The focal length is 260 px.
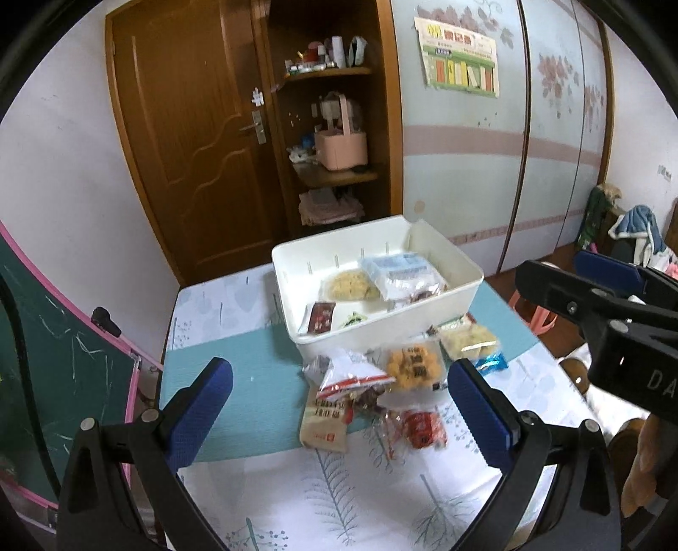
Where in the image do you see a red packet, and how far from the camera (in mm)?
[422,428], 265 mm

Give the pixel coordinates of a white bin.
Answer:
(432,314)

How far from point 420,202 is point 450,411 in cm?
87.9

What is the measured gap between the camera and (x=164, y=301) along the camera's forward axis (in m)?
1.318

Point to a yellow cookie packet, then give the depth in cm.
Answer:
[413, 367], 31.5 cm

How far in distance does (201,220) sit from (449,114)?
141.0cm

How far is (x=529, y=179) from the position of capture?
1.042m

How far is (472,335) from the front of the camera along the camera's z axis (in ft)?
1.110

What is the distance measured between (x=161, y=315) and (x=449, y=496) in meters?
1.547

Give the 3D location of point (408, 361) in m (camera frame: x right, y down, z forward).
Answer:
(0.094, 0.097, 0.324)

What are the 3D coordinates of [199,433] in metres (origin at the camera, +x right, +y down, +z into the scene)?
(-0.050, 0.053, 0.075)

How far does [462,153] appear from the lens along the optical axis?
34.73 inches

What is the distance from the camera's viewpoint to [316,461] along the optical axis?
0.276 metres

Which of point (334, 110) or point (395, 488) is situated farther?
point (334, 110)

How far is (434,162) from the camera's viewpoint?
88.4cm

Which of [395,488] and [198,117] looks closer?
[395,488]

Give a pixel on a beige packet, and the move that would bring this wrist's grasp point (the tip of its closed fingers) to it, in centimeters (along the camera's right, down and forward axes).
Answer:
(324, 428), offset (-1.5, 14.4, 16.7)

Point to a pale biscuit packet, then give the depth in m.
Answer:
(466, 337), 0.340 m

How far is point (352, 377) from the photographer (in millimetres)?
285

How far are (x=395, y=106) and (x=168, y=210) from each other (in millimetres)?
1331

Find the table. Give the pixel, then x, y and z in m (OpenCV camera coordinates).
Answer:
[254,382], at (-0.128, 0.147, 0.374)

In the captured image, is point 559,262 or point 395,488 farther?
point 559,262

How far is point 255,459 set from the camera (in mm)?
279
